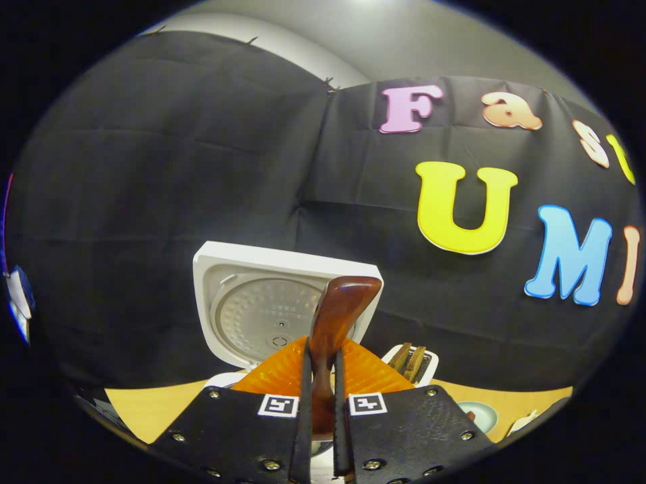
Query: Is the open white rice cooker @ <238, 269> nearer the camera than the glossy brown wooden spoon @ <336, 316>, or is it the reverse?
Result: The glossy brown wooden spoon is nearer the lens.
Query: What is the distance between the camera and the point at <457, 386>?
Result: That's 466 millimetres.
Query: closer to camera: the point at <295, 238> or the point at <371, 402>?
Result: the point at <371, 402>
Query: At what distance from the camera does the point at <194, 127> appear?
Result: The point at <194, 127> sits about 611 millimetres away.
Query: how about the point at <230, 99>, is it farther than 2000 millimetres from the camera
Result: no
